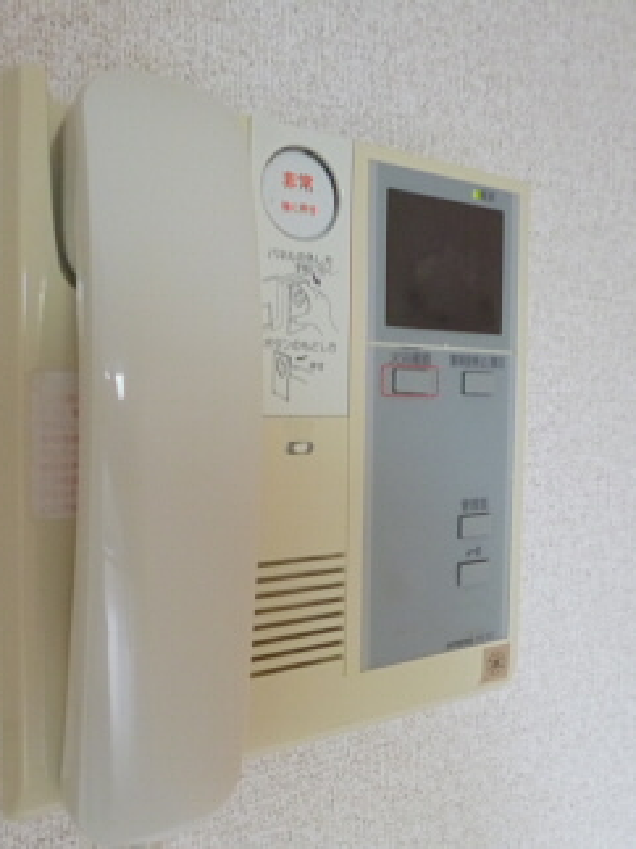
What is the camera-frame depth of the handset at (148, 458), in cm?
23.6
